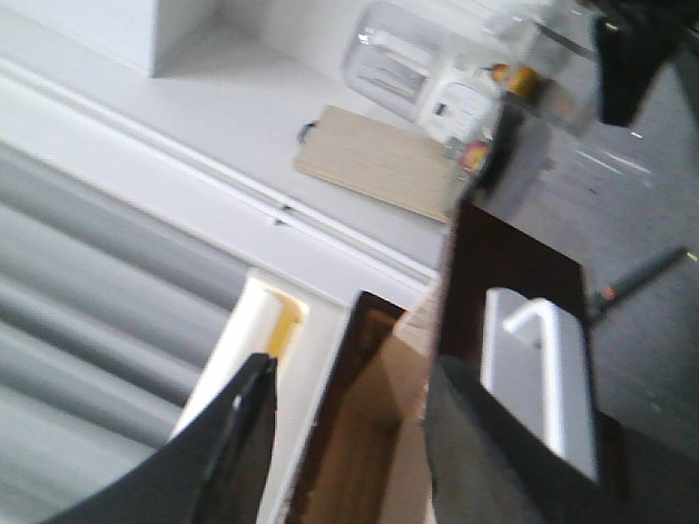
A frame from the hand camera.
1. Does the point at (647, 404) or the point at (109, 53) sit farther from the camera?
The point at (109, 53).
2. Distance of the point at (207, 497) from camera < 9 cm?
yes
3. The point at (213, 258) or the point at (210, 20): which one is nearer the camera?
The nearer one is the point at (213, 258).
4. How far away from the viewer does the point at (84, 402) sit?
Depth: 79.4 cm.
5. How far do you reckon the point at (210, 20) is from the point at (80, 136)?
roughly 46.9 cm
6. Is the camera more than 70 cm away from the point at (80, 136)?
yes
